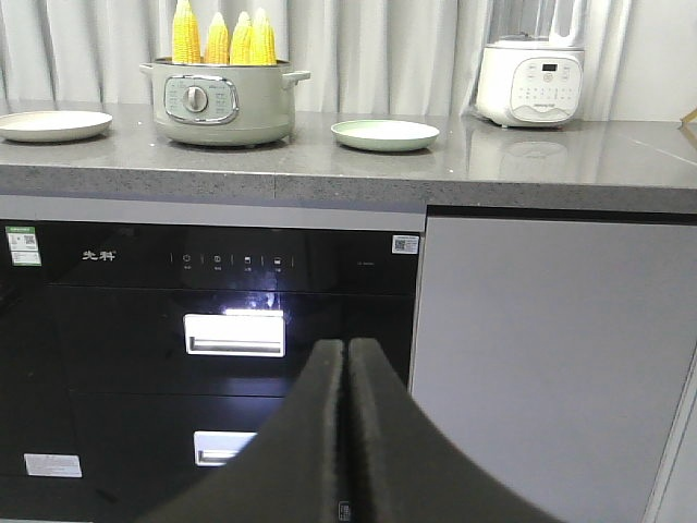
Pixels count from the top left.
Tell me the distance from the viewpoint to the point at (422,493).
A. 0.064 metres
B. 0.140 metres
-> A. 0.064 metres
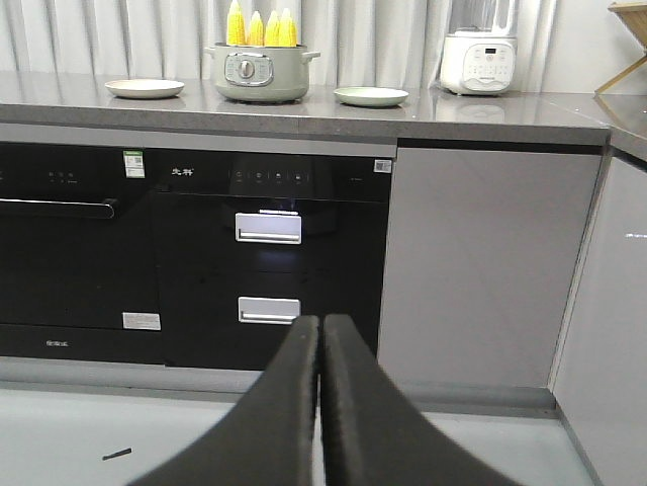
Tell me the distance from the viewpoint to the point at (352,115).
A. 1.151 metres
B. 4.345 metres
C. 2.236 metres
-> A. 1.151 metres
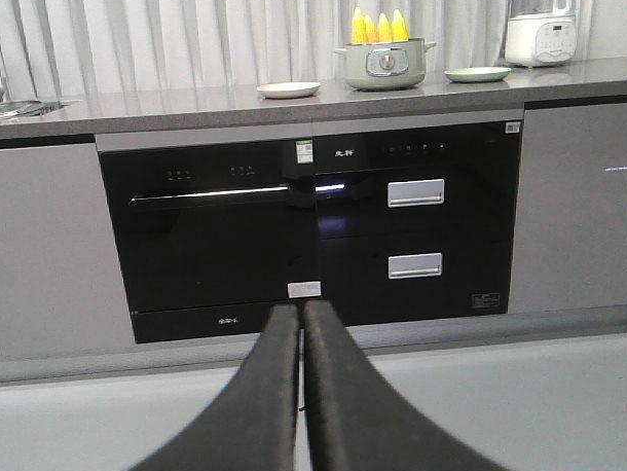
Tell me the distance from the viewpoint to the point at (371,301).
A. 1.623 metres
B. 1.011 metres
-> A. 1.623 metres
